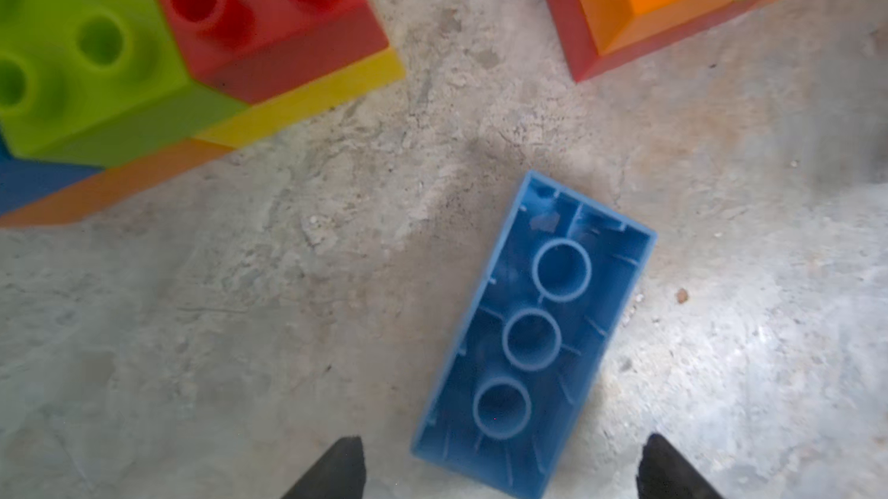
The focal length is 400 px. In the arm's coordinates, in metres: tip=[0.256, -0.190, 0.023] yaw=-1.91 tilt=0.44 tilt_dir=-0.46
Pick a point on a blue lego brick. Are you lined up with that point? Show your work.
Blue lego brick: at (534, 338)
Going straight down, the gripper lands at: (502, 448)
Gap right in the image ≈ 0.007 m
Gap up in the image ≈ 0.025 m
Image right, in the arm's axes = (cos(yaw), sin(yaw)) = (cos(-1.91), sin(-1.91)) = (-0.333, -0.943)
Image up, in the arm's axes = (-sin(yaw), cos(yaw)) = (0.943, -0.333)
Move = gap right × image right + gap up × image up = 0.007 × (-0.333, -0.943) + 0.025 × (0.943, -0.333) = (0.021, -0.015) m
Goal = tip + move = (0.256, -0.190) + (0.021, -0.015) = (0.277, -0.205) m
Distance to move = √(0.021² + (-0.015)²) = 0.026 m
Lined up (within 0.02 m)? 0.026 ≥ 0.02, so no
